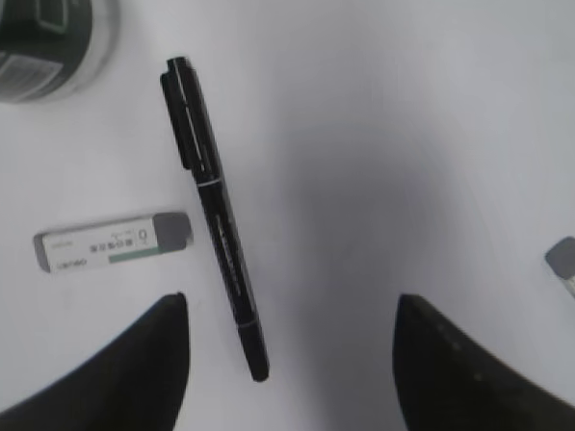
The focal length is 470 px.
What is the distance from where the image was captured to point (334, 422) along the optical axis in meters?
0.227

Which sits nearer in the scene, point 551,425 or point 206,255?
point 551,425

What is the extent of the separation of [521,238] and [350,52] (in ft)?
0.356

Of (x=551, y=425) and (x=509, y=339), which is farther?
(x=509, y=339)

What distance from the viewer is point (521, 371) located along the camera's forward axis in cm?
22.3

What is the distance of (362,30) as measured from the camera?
0.188 meters

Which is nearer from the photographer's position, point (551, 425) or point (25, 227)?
point (551, 425)

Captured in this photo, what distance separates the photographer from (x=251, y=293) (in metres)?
0.209

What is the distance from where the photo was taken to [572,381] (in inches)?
8.84

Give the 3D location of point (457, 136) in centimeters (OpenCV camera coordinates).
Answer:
(7.0, -3.3, 19.8)

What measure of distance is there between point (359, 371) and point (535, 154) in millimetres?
122

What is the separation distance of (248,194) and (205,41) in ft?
0.210

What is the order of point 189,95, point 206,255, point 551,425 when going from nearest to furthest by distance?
point 551,425
point 189,95
point 206,255

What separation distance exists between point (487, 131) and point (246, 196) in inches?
4.10

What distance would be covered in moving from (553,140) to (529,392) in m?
0.153

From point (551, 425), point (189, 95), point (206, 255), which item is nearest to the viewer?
point (551, 425)

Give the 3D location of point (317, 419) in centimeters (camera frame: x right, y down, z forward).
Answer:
(1.4, 9.6, 22.6)

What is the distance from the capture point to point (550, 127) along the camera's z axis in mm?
198

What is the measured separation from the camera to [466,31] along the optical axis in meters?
0.189

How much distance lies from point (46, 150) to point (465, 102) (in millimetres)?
173

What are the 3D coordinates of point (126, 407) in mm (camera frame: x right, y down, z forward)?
(-27, 32, 80)

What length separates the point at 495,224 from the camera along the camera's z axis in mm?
206

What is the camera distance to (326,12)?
0.610ft
